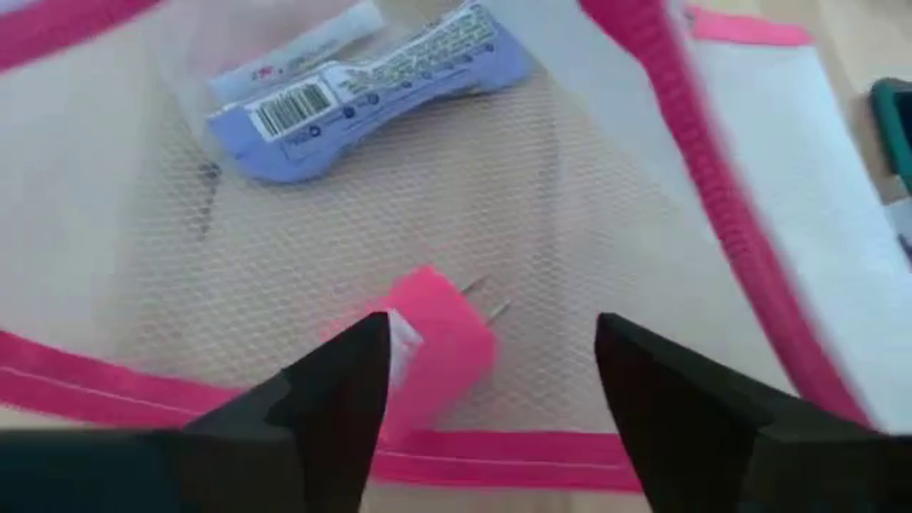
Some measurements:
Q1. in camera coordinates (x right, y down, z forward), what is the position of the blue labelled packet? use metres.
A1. -0.036, -0.062, 0.176

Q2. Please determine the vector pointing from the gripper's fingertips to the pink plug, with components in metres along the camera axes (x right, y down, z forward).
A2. -0.016, 0.010, 0.042

